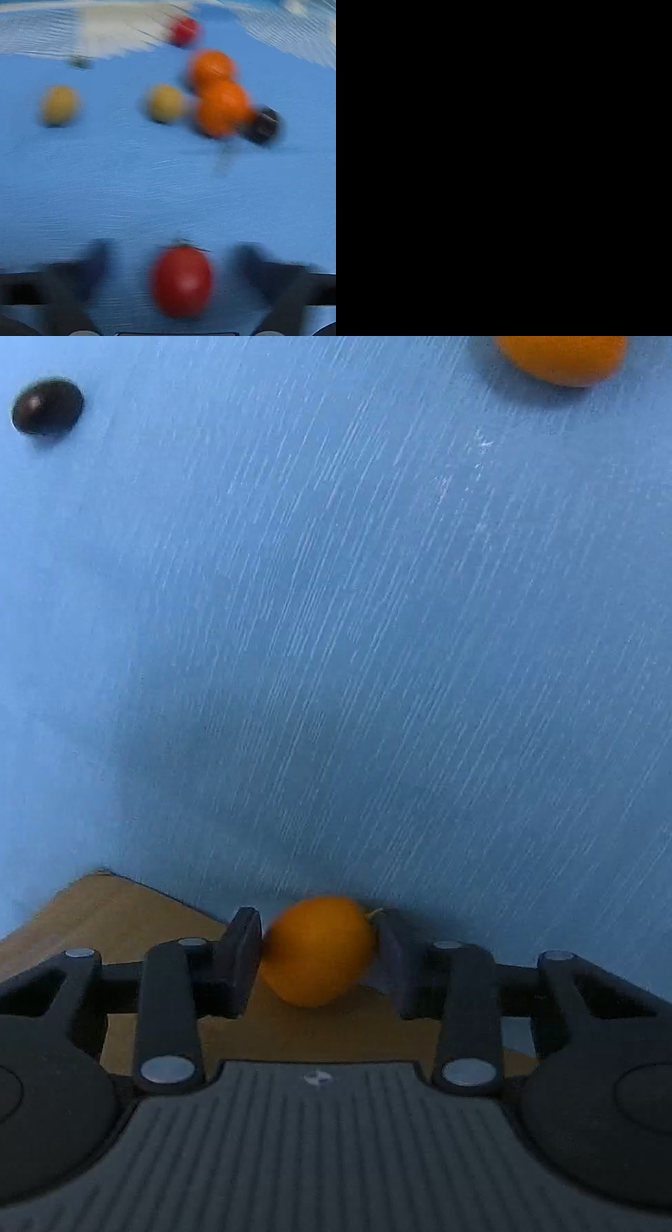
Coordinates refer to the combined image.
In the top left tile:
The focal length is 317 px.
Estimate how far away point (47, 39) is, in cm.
27.9
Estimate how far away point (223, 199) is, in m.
0.18
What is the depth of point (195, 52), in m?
0.28
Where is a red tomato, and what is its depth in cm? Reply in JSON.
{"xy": [180, 280], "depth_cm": 13.1}
